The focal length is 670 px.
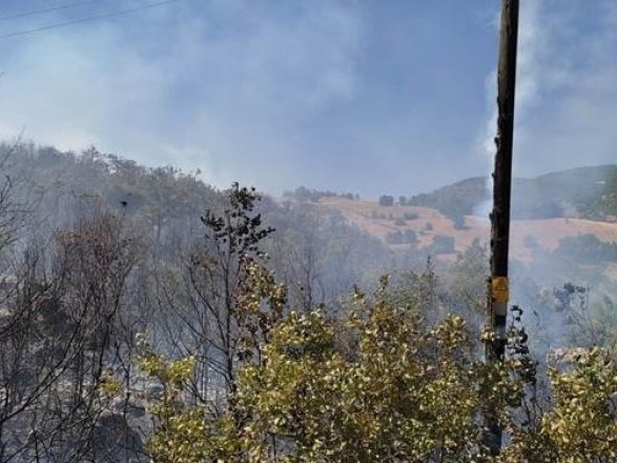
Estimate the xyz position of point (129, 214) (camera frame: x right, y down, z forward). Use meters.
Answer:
(-17.35, -1.68, 64.95)

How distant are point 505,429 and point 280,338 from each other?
1.52 m

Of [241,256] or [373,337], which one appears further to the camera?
[241,256]

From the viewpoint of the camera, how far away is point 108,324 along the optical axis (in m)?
9.73

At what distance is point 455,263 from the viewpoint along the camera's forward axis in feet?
157

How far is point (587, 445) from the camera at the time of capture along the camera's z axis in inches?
129

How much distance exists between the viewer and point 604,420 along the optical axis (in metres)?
3.30

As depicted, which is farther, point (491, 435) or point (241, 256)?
point (241, 256)

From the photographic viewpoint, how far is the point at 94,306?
41.8 feet

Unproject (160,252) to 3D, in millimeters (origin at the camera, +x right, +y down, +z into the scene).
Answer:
(-11023, 1527, 49732)

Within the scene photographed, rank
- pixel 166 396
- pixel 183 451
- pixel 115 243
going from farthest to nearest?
pixel 115 243
pixel 166 396
pixel 183 451

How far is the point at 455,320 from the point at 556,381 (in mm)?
796

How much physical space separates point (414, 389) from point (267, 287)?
1.86m

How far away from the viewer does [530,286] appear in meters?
61.4

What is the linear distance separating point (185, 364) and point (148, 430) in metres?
17.4

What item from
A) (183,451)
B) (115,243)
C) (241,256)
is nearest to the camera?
(183,451)

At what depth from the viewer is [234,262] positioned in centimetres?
1864

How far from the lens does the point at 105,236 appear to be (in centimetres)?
1471

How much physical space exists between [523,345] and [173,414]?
8.69 ft

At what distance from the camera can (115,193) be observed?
237 ft

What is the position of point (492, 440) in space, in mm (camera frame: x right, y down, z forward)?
(1139, 1293, 4112)

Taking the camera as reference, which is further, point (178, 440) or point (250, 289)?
point (250, 289)

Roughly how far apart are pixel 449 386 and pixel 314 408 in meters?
0.78
